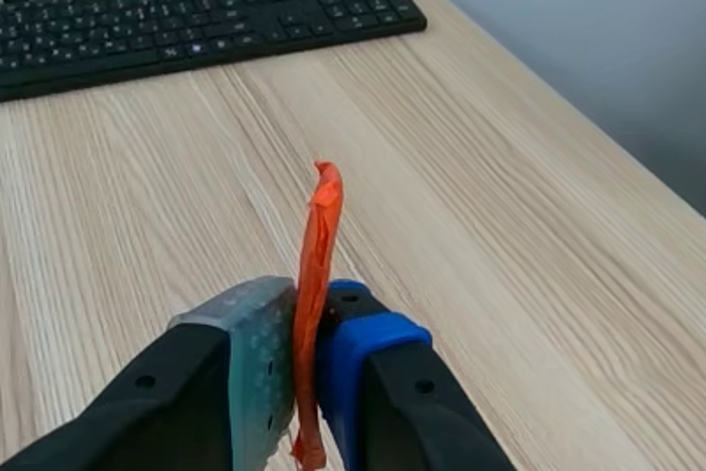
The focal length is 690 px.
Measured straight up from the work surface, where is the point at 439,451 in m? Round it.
0.22 metres
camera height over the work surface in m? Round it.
0.28 metres
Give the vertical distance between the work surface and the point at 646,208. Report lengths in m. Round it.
0.00 metres
